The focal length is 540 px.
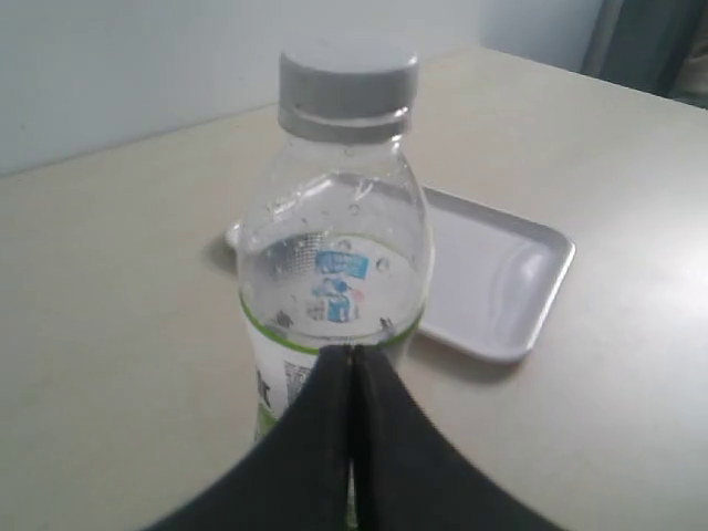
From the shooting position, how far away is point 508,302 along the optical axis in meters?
0.416

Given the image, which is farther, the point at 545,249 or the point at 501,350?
the point at 545,249

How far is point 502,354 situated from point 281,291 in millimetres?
213

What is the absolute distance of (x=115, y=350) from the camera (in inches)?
14.05

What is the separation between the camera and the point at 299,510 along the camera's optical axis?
62mm

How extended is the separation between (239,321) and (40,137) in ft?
1.027

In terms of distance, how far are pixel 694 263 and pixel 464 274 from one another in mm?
208

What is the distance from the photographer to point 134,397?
327 mm

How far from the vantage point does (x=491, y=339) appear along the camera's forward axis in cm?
38.2

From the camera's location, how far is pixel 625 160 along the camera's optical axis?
641mm

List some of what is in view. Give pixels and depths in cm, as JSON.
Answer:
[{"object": "bottle cap", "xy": [349, 83], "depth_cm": 17.5}, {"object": "white tray", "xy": [499, 288], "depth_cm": 43.1}]

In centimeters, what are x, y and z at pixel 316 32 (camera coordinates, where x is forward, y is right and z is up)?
(72.5, -4.6, 27.6)

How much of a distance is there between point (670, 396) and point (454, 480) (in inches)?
13.73

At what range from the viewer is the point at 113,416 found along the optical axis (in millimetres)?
316

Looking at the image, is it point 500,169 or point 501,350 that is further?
point 500,169

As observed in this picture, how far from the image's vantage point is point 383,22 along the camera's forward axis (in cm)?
80.9

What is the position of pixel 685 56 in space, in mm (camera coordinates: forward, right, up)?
(1633, 991, 545)

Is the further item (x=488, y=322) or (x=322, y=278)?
(x=488, y=322)
